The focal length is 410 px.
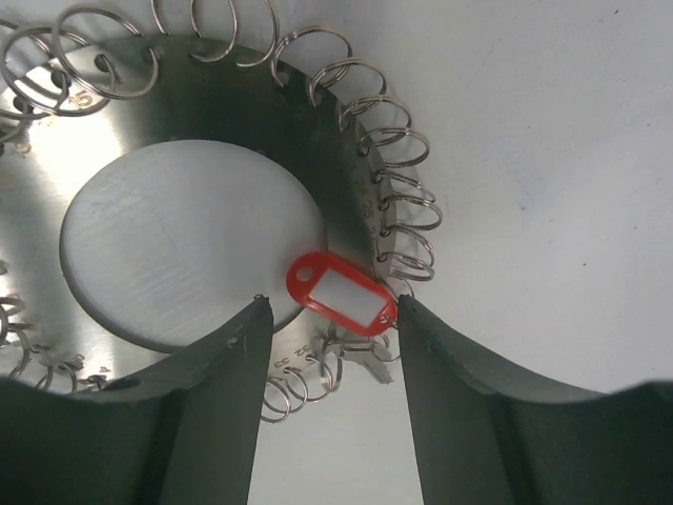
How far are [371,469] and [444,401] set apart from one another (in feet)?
0.634

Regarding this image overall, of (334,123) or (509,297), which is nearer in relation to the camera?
(334,123)

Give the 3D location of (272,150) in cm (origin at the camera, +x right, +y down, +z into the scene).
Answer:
(-2.0, -3.3, 12.8)

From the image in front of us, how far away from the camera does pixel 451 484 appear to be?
8.1 centimetres

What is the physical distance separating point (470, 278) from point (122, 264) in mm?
141

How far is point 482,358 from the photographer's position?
3.52 inches

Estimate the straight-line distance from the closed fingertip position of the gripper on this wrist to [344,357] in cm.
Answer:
4.7

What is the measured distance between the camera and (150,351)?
6.15 inches

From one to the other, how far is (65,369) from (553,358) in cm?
24.7

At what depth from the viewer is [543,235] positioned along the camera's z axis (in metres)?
0.184

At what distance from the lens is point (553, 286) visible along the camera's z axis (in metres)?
0.205

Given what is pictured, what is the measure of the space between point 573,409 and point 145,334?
146 millimetres

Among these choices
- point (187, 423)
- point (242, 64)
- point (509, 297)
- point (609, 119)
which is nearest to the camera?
point (187, 423)

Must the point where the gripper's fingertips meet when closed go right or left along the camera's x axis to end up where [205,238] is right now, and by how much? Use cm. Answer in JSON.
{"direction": "left", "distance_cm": 4.3}

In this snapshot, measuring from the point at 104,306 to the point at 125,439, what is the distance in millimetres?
107

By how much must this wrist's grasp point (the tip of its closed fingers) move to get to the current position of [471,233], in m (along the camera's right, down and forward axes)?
(0.057, -0.028, 0.021)

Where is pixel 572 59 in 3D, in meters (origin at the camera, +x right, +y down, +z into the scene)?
(0.081, -0.069, 0.141)

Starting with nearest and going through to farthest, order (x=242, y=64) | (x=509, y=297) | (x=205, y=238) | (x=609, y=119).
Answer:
(x=242, y=64)
(x=205, y=238)
(x=609, y=119)
(x=509, y=297)

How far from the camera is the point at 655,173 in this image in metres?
0.182

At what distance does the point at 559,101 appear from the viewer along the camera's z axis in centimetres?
14.8

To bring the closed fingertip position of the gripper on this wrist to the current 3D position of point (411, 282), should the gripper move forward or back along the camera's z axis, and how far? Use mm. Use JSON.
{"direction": "forward", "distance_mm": 27}

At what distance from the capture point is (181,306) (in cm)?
15.0

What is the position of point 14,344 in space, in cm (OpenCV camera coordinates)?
(-11.1, 3.0, 13.9)

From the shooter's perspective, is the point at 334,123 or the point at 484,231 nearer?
the point at 334,123

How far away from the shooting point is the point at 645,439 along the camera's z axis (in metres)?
0.035

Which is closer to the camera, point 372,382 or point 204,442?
point 204,442
